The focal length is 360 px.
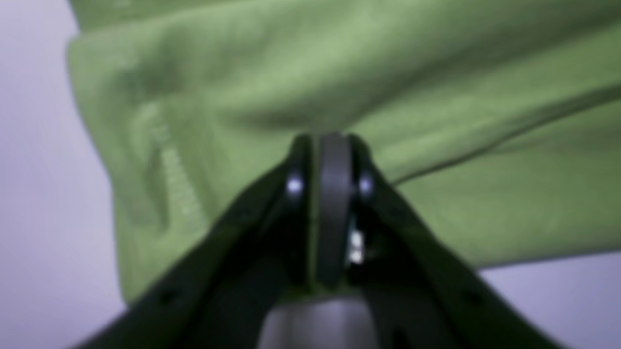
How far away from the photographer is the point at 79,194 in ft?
0.434

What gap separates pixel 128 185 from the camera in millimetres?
126

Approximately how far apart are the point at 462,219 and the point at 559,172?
36 millimetres

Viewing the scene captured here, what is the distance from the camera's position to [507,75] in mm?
111

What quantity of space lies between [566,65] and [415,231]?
7.9 centimetres

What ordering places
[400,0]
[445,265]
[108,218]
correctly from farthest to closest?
1. [108,218]
2. [400,0]
3. [445,265]

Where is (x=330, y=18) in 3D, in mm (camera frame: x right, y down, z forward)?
(6, -48, 111)

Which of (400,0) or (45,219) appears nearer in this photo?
(400,0)

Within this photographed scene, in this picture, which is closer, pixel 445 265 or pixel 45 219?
pixel 445 265

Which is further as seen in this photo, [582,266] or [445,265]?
[582,266]

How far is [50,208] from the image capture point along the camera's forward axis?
0.443 feet

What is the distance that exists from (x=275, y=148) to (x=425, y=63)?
2.16 inches

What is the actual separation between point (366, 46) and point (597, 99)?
0.248 ft

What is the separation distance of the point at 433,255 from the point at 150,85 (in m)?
0.103

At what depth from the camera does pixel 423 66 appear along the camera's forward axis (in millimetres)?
110

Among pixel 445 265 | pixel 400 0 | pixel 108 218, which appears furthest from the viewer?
pixel 108 218

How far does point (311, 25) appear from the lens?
11.2 centimetres

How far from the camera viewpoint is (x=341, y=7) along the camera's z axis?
10.9cm

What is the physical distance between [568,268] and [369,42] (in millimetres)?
104

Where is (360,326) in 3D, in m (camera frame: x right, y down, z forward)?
(0.019, 0.058, 0.132)

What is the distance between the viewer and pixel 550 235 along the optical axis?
0.117 meters

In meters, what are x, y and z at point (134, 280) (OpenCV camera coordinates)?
(-0.067, 0.040, 0.136)

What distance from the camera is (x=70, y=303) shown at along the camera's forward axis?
144 mm
